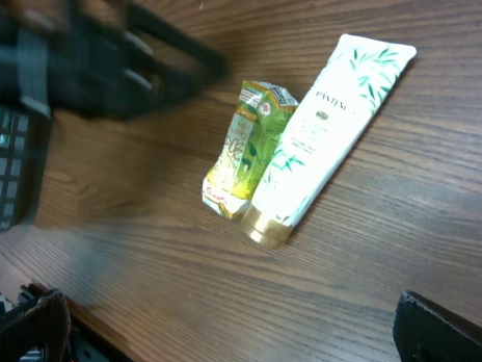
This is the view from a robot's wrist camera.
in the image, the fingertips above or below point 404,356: Above
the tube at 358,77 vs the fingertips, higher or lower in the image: Higher
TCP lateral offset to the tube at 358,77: Right by 4 inches
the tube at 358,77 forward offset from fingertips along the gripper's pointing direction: 9 inches
